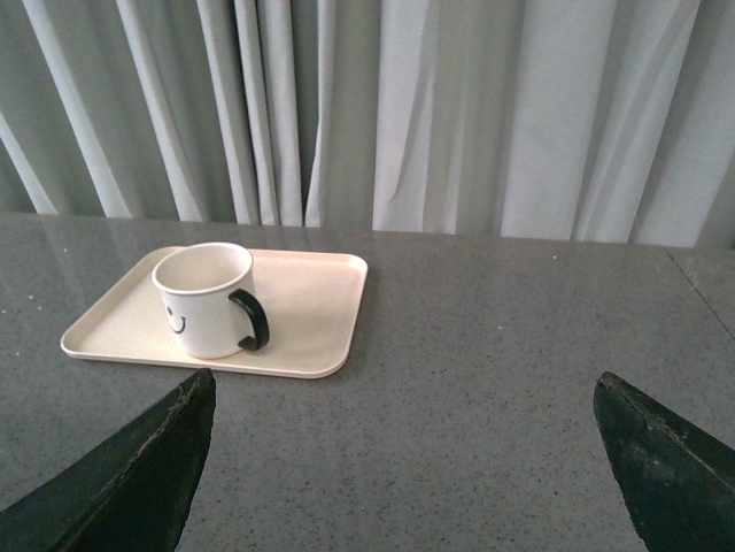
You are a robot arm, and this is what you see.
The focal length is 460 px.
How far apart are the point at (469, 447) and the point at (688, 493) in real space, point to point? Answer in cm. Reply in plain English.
As the crow flies, the point at (469, 447) to the point at (688, 493) is 31 cm.

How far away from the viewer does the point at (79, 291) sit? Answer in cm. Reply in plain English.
From where the picture was taken, the point at (79, 291) is about 58 cm away.

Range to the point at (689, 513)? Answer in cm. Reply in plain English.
From the viewpoint of this photo, the point at (689, 513) is 7 cm away.

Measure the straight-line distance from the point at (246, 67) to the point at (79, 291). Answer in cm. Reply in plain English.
The distance of the point at (246, 67) from the point at (79, 291) is about 36 cm.

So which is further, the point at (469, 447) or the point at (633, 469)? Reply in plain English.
As for the point at (469, 447) and the point at (633, 469), the farther away is the point at (469, 447).

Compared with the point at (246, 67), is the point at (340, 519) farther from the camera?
No.

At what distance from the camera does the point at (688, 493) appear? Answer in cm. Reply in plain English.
In this image, the depth of the point at (688, 493) is roughly 7 cm.

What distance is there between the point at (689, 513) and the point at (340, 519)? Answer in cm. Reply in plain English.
The direct distance between the point at (689, 513) and the point at (340, 519) works out to 29 cm.

